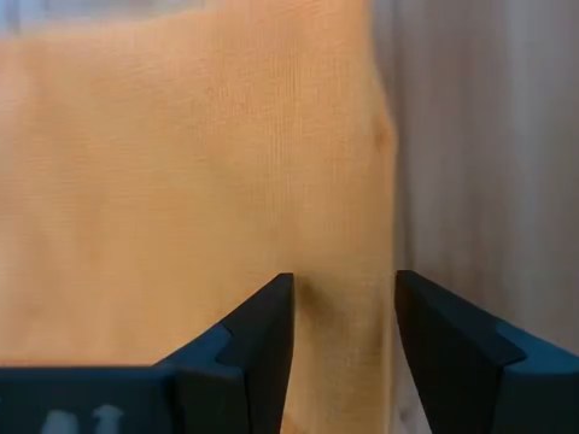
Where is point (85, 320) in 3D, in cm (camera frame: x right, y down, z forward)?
(-7.9, 4.0, 15.3)

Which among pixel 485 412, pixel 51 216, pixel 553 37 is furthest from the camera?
pixel 51 216

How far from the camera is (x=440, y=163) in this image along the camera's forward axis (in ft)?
0.39

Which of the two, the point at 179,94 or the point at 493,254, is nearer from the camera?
the point at 493,254

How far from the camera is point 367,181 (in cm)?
12.4

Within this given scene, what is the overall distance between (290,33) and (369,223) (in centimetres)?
6.9

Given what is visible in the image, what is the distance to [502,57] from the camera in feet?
0.37

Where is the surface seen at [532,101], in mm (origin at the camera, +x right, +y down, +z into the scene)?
(71, -34, 110)

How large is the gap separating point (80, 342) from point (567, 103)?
18.5cm

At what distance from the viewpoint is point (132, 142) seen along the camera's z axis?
5.80 inches

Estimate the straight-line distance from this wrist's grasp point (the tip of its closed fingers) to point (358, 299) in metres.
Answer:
0.02

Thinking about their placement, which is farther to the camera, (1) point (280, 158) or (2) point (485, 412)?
(1) point (280, 158)

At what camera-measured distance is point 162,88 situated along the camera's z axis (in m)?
0.14

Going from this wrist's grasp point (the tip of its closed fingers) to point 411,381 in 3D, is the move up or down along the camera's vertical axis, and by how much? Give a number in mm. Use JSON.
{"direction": "down", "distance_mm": 32}

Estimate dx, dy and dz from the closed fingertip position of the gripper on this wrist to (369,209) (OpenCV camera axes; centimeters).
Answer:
(1.1, -2.3, 1.5)

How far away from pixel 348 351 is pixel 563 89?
0.330ft

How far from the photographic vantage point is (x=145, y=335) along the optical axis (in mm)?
145

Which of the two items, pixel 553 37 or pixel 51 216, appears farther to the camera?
pixel 51 216

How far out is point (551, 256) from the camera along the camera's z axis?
0.11 m

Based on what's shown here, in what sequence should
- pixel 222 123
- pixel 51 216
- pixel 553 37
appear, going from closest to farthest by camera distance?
pixel 553 37, pixel 222 123, pixel 51 216

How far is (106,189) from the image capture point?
0.15 meters

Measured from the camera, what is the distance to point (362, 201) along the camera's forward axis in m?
0.12

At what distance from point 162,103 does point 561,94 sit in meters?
0.13

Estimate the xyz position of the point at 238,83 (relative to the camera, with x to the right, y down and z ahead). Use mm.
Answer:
(-18, -46, 136)

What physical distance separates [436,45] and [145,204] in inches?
4.47

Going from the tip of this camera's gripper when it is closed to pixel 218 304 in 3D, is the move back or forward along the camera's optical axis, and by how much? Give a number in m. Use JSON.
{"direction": "forward", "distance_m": 0.029}

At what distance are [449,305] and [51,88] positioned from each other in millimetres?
166
